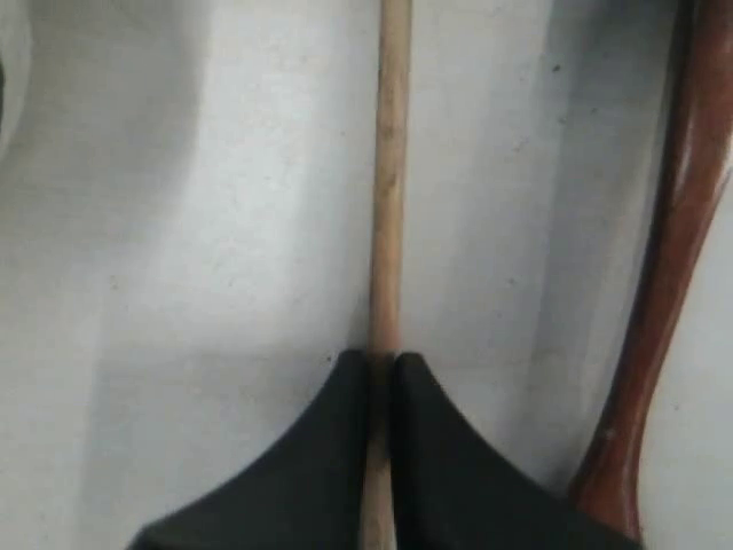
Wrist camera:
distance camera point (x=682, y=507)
12.6 cm.

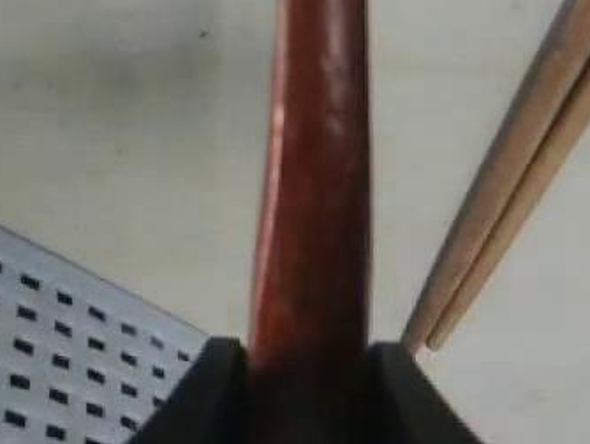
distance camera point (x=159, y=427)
9.1 cm.

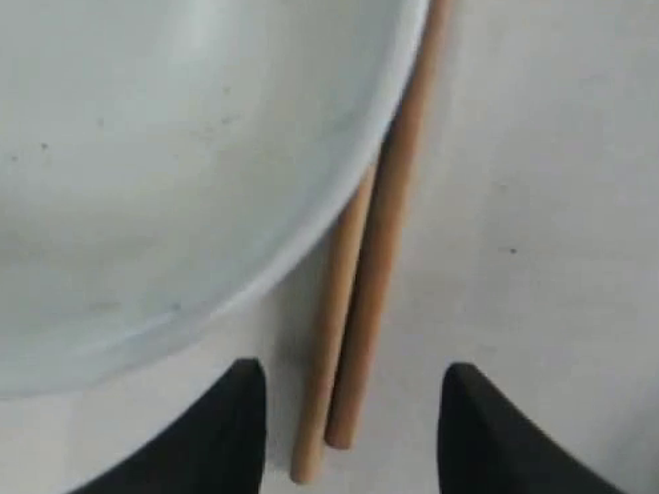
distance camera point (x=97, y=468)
15.4 cm.

